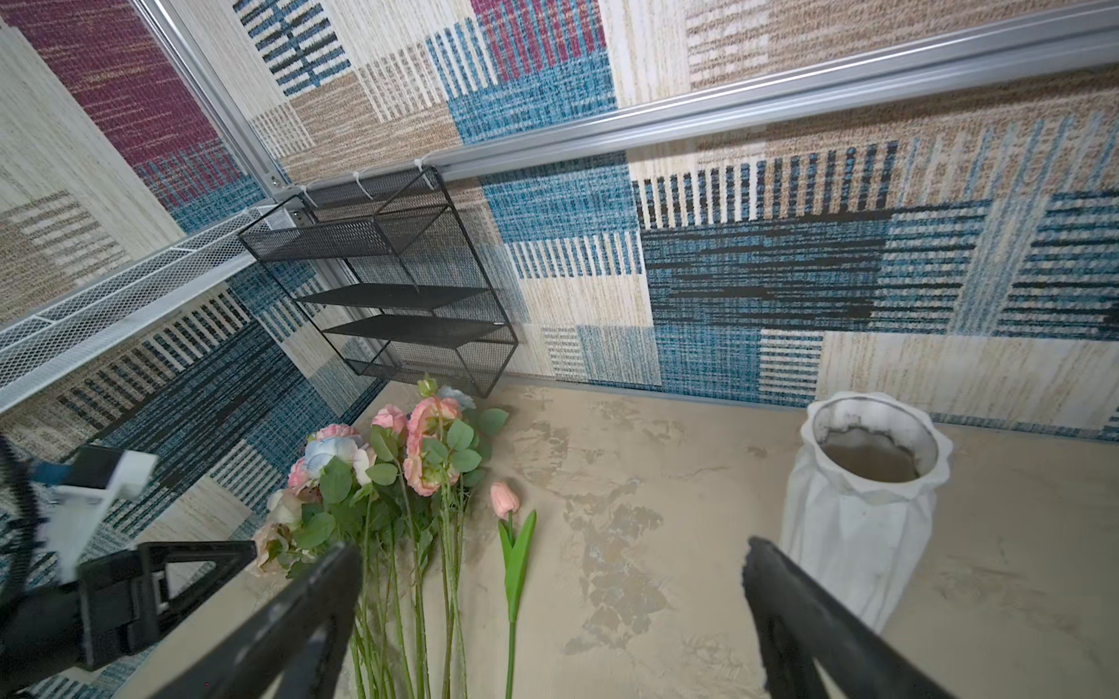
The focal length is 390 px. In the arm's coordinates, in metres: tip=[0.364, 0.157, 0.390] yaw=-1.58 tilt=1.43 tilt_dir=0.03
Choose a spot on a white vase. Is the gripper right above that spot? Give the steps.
White vase: at (862, 520)
Going straight down, the gripper lands: below the picture
Error right in the picture ≈ 0.141 m
Error up in the picture ≈ 0.088 m
Picture right, in the arm's axes = (cos(yaw), sin(yaw)) = (cos(-1.58), sin(-1.58)) = (-0.009, -1.000)
Picture up, in the arm's axes = (-sin(yaw), cos(yaw)) = (1.000, -0.009)
Move = error right * picture right + error up * picture up = 0.141 * (-0.009, -1.000) + 0.088 * (1.000, -0.009) = (0.087, -0.142) m
Goal = tip + move = (0.364, 0.157) + (0.087, -0.142) = (0.451, 0.015) m
Distance to move = sqrt(0.087^2 + (-0.142)^2) = 0.167 m
Lined up (within 0.02 m)? 0.167 >= 0.02, so no
